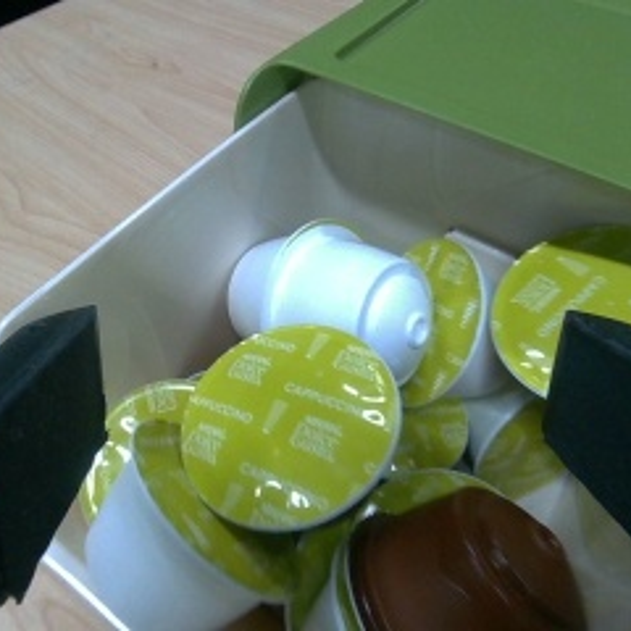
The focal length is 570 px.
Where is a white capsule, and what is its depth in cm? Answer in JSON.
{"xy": [329, 282], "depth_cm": 15.4}
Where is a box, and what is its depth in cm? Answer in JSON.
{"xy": [145, 264], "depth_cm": 15.2}
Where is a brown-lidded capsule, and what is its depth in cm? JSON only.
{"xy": [466, 563], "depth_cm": 11.4}
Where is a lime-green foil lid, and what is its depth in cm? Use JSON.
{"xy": [293, 424], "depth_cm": 13.2}
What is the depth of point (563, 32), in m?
0.180
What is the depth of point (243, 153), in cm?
16.3
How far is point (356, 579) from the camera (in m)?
0.125
